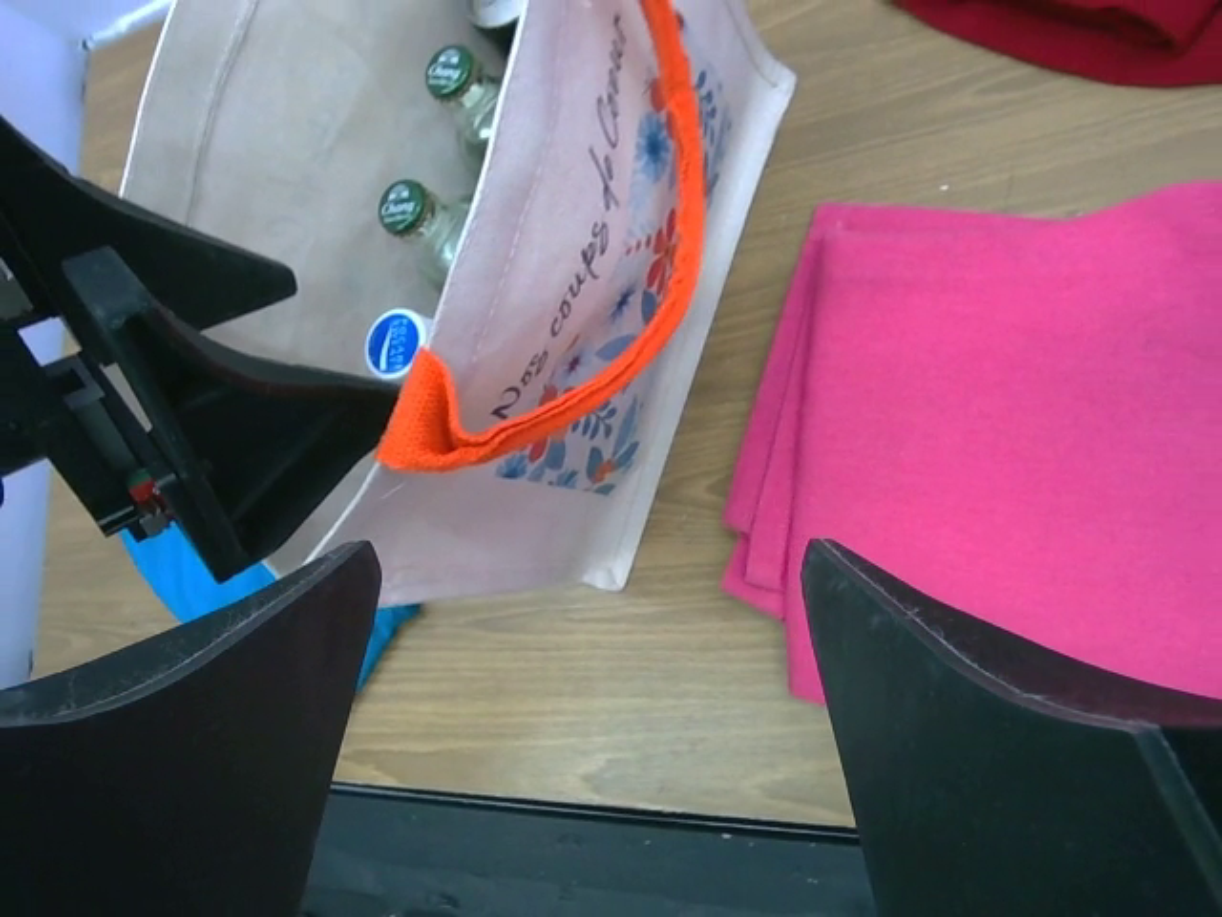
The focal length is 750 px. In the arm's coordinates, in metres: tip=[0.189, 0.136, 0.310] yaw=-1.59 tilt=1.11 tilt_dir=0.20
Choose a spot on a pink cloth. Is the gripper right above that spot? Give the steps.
Pink cloth: pixel (990, 400)
Spot straight below the gripper: (823, 587)
Gap right in the picture: about 0.092 m
Gap up in the picture: about 0.088 m
Picture right, in the arm's axes = (cos(yaw), sin(yaw)) = (cos(-1.59), sin(-1.59)) = (-0.019, -1.000)
Picture up, in the arm's axes = (-sin(yaw), cos(yaw)) = (1.000, -0.019)
Move = gap right * picture right + gap up * picture up = 0.092 * (-0.019, -1.000) + 0.088 * (1.000, -0.019) = (0.086, -0.094) m
Target = tip + move = (0.189, 0.136) + (0.086, -0.094) = (0.275, 0.042) m
Distance to move = sqrt(0.086^2 + (-0.094)^2) = 0.127 m
Lined up (within 0.02 m)? 0.127 >= 0.02, so no
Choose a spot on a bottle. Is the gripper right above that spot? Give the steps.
Bottle: pixel (413, 214)
Spot straight below the gripper: (823, 587)
Gap right in the picture: about -0.150 m
Gap up in the picture: about 0.173 m
Picture right, in the arm's axes = (cos(yaw), sin(yaw)) = (cos(-1.59), sin(-1.59)) = (-0.019, -1.000)
Picture up, in the arm's axes = (-sin(yaw), cos(yaw)) = (1.000, -0.019)
Move = gap right * picture right + gap up * picture up = -0.150 * (-0.019, -1.000) + 0.173 * (1.000, -0.019) = (0.176, 0.147) m
Target = tip + move = (0.189, 0.136) + (0.176, 0.147) = (0.365, 0.283) m
Distance to move = sqrt(0.176^2 + 0.147^2) = 0.229 m
Lined up (within 0.02 m)? 0.229 >= 0.02, so no
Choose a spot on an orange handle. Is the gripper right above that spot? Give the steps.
Orange handle: pixel (426, 438)
Spot straight below the gripper: (823, 587)
Gap right in the picture: about -0.081 m
Gap up in the picture: about 0.043 m
Picture right, in the arm's axes = (cos(yaw), sin(yaw)) = (cos(-1.59), sin(-1.59)) = (-0.019, -1.000)
Picture up, in the arm's axes = (-sin(yaw), cos(yaw)) = (1.000, -0.019)
Move = gap right * picture right + gap up * picture up = -0.081 * (-0.019, -1.000) + 0.043 * (1.000, -0.019) = (0.045, 0.080) m
Target = tip + move = (0.189, 0.136) + (0.045, 0.080) = (0.234, 0.216) m
Distance to move = sqrt(0.045^2 + 0.080^2) = 0.092 m
Lined up (within 0.02 m)? 0.092 >= 0.02, so no
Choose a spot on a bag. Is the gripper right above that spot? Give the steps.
Bag: pixel (287, 109)
Spot straight below the gripper: (823, 587)
Gap right in the picture: about -0.201 m
Gap up in the picture: about 0.223 m
Picture right, in the arm's axes = (cos(yaw), sin(yaw)) = (cos(-1.59), sin(-1.59)) = (-0.019, -1.000)
Picture up, in the arm's axes = (-sin(yaw), cos(yaw)) = (1.000, -0.019)
Move = gap right * picture right + gap up * picture up = -0.201 * (-0.019, -1.000) + 0.223 * (1.000, -0.019) = (0.227, 0.197) m
Target = tip + move = (0.189, 0.136) + (0.227, 0.197) = (0.416, 0.333) m
Distance to move = sqrt(0.227^2 + 0.197^2) = 0.301 m
Lined up (within 0.02 m)? 0.301 >= 0.02, so no
